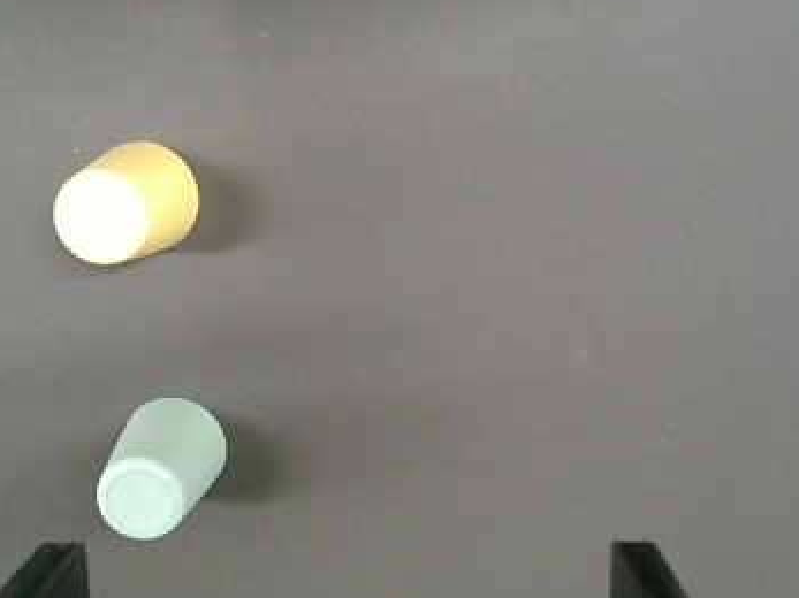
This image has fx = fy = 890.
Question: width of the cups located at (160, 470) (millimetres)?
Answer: Approx. 66 millimetres.

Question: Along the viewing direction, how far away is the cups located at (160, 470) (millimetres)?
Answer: Approx. 550 millimetres.

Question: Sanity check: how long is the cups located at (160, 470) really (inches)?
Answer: Approx. 4.0 inches.

